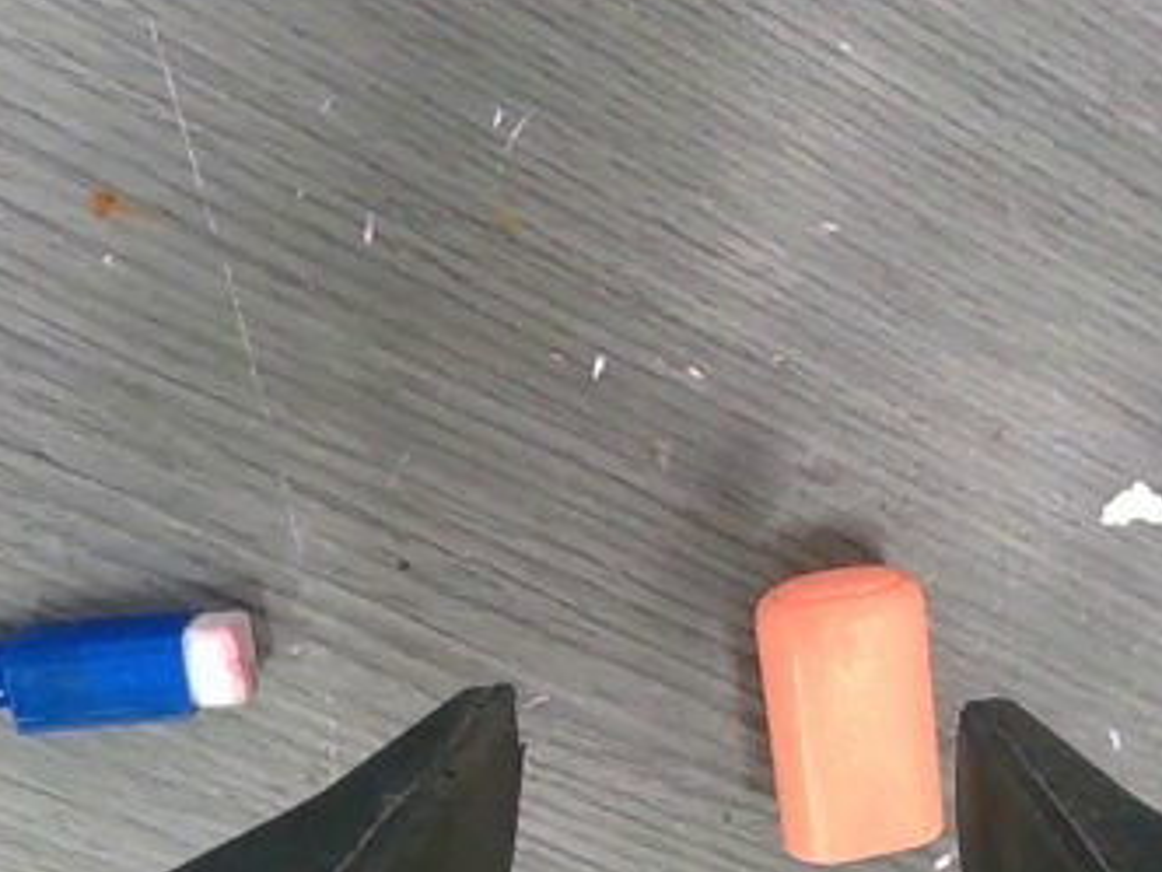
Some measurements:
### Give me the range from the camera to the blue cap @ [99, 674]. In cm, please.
That's 17.7 cm.

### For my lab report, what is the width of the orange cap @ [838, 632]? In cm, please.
It's about 2.3 cm across.

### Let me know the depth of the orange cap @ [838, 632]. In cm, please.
It's about 18.7 cm away.

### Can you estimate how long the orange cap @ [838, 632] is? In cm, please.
Probably 4.1 cm.

